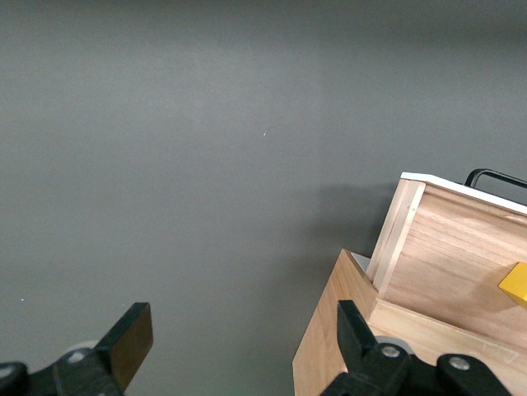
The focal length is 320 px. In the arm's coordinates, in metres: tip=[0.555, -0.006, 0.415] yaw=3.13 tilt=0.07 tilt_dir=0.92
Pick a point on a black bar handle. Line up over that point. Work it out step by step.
Black bar handle: at (474, 175)
Spot straight below the gripper: (270, 201)
Offset right in the image ~ 0.276 m
Offset up in the image ~ 0.053 m
Image right, in the arm's axes = (cos(yaw), sin(yaw)) = (cos(3.13), sin(3.13)) = (-1.000, 0.012)
Image up, in the arm's axes = (-sin(yaw), cos(yaw)) = (-0.012, -1.000)
Move = offset right * image right + offset up * image up = 0.276 * (-1.000, 0.012) + 0.053 * (-0.012, -1.000) = (-0.277, -0.050) m
Target = tip + move = (0.555, -0.006) + (-0.277, -0.050) = (0.278, -0.056) m
Length of the move = sqrt((-0.277)**2 + (-0.050)**2) = 0.281 m
Lined up before moving (within 0.02 m)? 0.281 >= 0.02, so no
